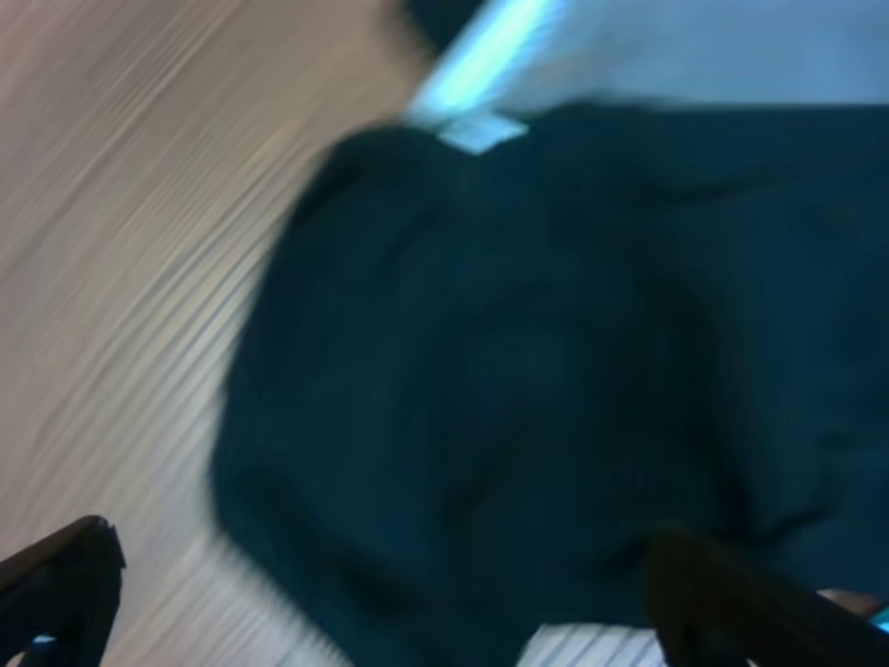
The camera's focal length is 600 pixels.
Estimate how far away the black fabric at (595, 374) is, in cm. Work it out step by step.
Real size ≈ 25.4 cm
Edge pixels: (595, 108), (595, 621)
Size in the image = 621 − 108 = 513 px
Distance from the camera = focal length × real size ÷ size in the image = 600 × 25.4 ÷ 513 = 29.7 cm
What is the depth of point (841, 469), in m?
0.27
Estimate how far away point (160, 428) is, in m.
0.34
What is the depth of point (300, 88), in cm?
36.4
